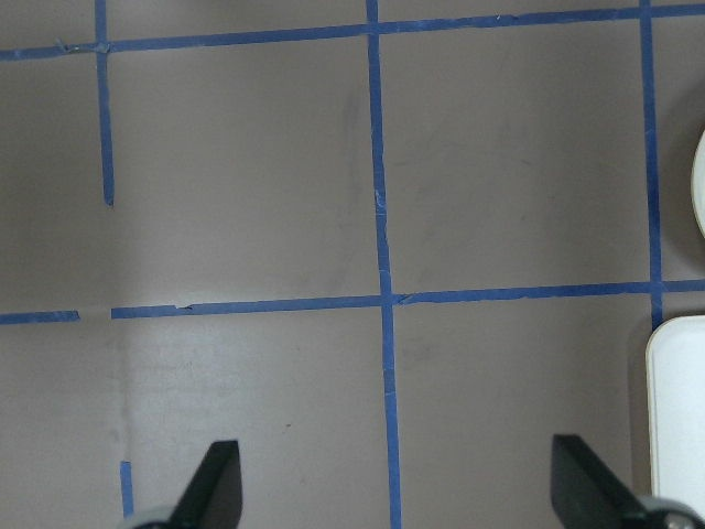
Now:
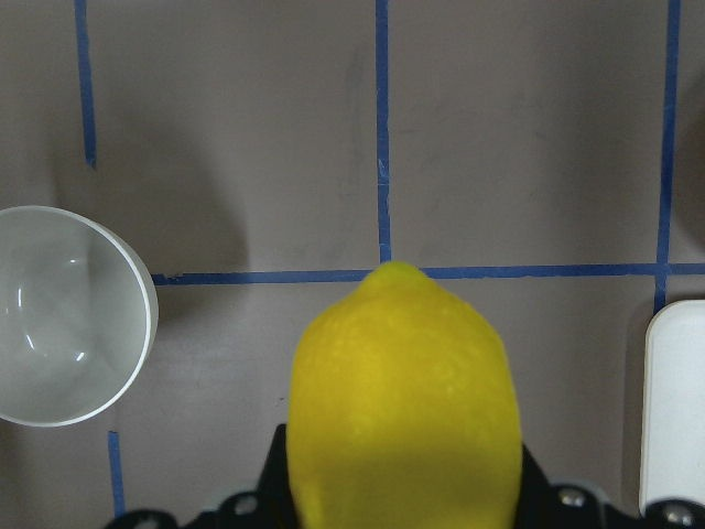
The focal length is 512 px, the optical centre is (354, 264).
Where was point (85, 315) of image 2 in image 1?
[101, 346]
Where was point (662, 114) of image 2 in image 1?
[643, 139]
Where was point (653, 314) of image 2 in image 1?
[652, 331]
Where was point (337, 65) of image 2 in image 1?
[334, 106]
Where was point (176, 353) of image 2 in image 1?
[187, 381]
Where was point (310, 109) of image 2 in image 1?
[310, 147]
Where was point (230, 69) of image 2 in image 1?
[237, 114]
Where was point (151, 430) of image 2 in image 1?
[162, 459]
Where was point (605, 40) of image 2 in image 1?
[583, 73]
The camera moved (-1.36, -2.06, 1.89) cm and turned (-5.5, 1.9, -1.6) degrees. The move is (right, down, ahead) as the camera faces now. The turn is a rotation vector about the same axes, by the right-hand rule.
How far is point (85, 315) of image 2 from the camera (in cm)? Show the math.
In image 1: (101, 346)
Lens distortion: small
Without the rotation = (101, 346) rotated by (5.5, -1.9, 1.6) degrees = (81, 290)
Disparity in y = 290 - 315 = -25 px
Pixels from centre = 290 - 264 = 26 px
Depth = (focal length * move down - pixels from centre * move ahead) / disparity = (512 * (-2.06) - 26 * 1.89) / (-25) = (-1054.72 - 49.14) / (-25) = -1103.86 / (-25) = 44.2 cm
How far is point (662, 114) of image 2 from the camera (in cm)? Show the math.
In image 1: (643, 139)
Lens distortion: small
Without the rotation = (643, 139) rotated by (5.5, -1.9, 1.6) degrees = (633, 96)
Disparity in x = 633 - 662 = -29 px
Pixels from centre = 633 - 354 = 279 px
Depth = (focal length * move right - pixels from centre * move ahead) / disparity = (512 * (-1.36) - 279 * 1.89) / (-29) = (-696.32 - 527.31) / (-29) = -1223.63 / (-29) = 42.2 cm
